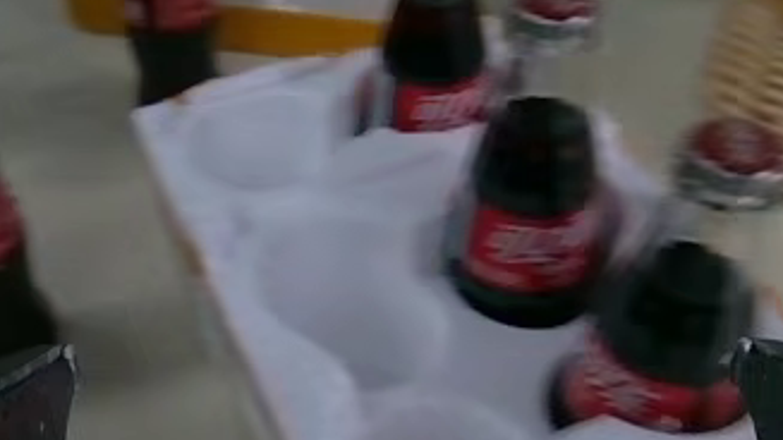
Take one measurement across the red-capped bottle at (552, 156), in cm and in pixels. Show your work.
Real size: about 11.3 cm
Edge pixels: (505, 320), (596, 5)
Size in pixels = sqrt((596 - 505)^2 + (320 - 5)^2) = 328 px
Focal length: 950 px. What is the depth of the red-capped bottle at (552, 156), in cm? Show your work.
Depth = focal length * real size / size in pixels = 950 * 11.3 / 328 = 32.7 cm
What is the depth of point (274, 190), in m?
0.378
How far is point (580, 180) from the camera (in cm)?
32.1
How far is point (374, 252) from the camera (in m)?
0.360
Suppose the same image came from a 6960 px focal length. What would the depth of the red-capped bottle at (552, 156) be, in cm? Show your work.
Depth = focal length * real size / size in pixels = 6960 * 11.3 / 328 = 239.8 cm
